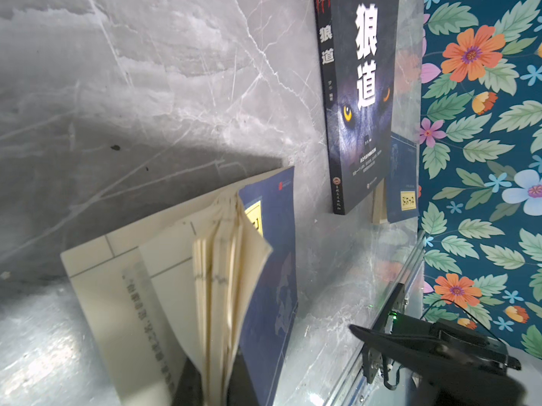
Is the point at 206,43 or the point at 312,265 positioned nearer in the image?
the point at 206,43

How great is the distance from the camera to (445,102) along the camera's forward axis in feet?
2.113

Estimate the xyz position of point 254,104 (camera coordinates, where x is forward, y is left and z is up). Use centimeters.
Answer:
(19.8, 1.4, 6.9)

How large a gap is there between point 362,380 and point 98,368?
1.452ft

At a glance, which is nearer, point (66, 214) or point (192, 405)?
point (192, 405)

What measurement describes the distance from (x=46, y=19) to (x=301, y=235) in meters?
0.236

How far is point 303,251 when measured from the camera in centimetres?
27.3

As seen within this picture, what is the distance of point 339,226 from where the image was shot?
0.339 meters

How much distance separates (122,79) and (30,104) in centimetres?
4.2

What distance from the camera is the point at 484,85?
1.993ft

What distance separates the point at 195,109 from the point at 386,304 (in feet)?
1.647

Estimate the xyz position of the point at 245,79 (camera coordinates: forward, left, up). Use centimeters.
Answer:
(18.9, 2.0, 8.3)

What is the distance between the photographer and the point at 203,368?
7.2 cm

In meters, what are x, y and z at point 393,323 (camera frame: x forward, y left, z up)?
(0.491, -0.204, -0.196)

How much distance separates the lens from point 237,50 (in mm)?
181

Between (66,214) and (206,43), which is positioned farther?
(206,43)

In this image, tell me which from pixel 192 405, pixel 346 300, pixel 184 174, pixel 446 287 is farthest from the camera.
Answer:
pixel 446 287

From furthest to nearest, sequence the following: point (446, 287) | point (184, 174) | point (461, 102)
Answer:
point (446, 287) → point (461, 102) → point (184, 174)

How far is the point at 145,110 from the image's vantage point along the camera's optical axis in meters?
0.128

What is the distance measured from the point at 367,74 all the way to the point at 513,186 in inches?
19.65

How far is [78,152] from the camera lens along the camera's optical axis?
103mm

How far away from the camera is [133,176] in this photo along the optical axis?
0.124m
